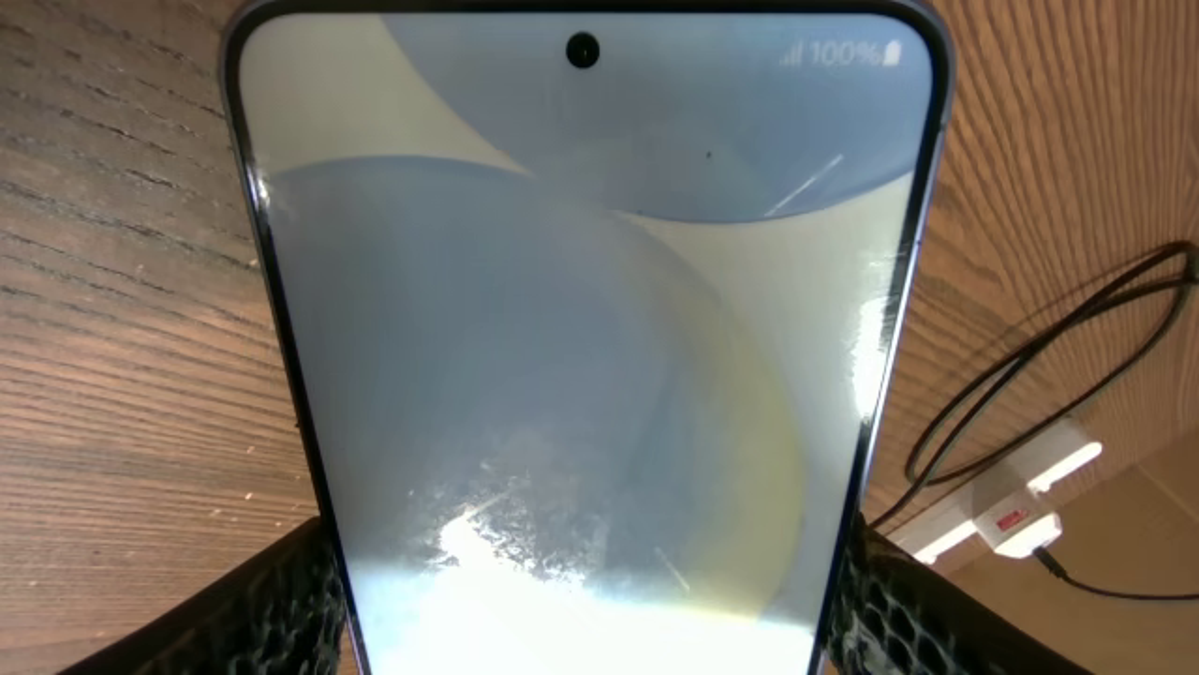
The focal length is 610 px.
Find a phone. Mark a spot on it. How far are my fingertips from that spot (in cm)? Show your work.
Where the fingertips would meet: pixel (594, 554), depth ≈ 9.5 cm
Phone: pixel (589, 194), depth ≈ 6.5 cm
Forward = object depth - fingertip depth = 6.5 - 9.5 = -3.0 cm
Right of the fingertips ≈ 0.0 cm
Down from the fingertips ≈ -4.9 cm
Total distance = sqrt(forward^2 + right^2 + down^2) = sqrt((-3.0)^2 + 0.0^2 + (-4.9)^2) = 5.7 cm
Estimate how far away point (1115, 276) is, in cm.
29.7
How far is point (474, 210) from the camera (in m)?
0.066
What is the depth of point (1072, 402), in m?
0.432
